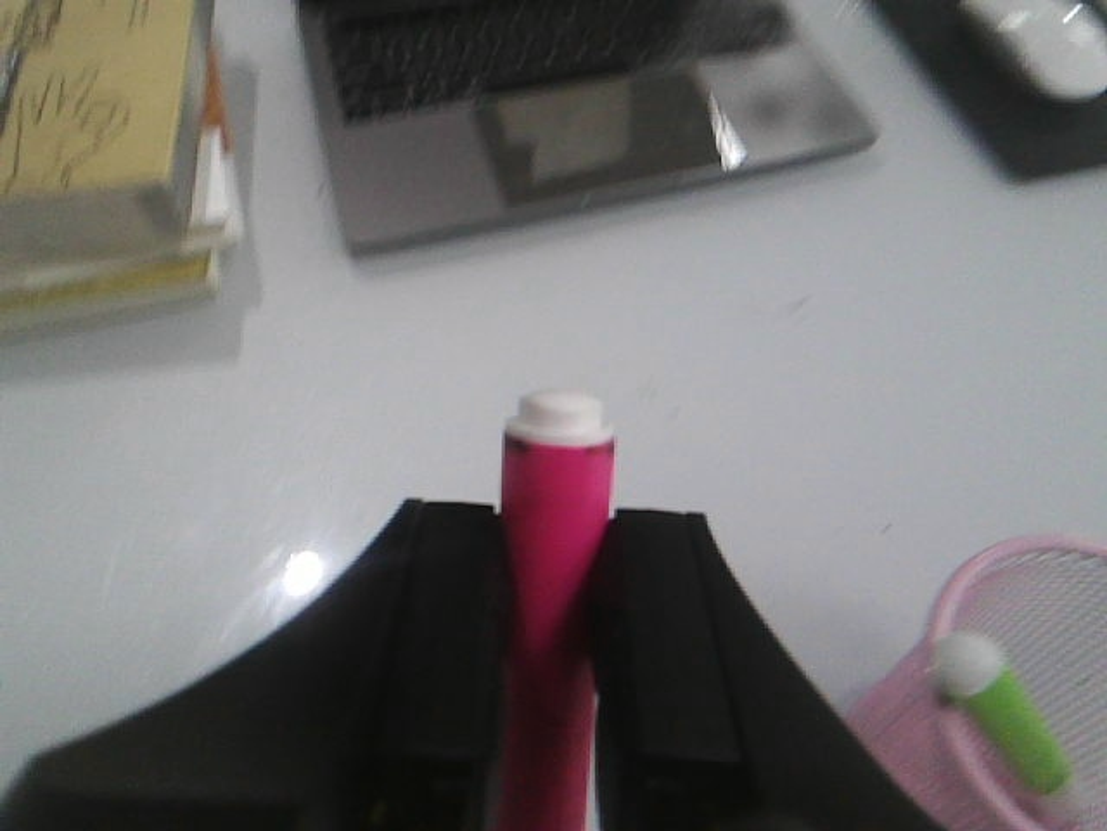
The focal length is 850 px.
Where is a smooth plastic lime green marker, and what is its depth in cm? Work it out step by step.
Pixel: (974, 674)
Opposite edges: (991, 741), (1034, 703)
Size in the image = sqrt((1034 - 991)**2 + (741 - 703)**2) = 57 px
Actual size ~ 1.4 cm
Depth = focal length * actual size / size in the image = 850 * 1.4 / 57 = 20.9 cm
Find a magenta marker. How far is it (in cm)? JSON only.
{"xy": [559, 442], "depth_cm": 10.4}
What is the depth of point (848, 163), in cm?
48.4
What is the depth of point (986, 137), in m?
0.50
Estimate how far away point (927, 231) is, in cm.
45.3
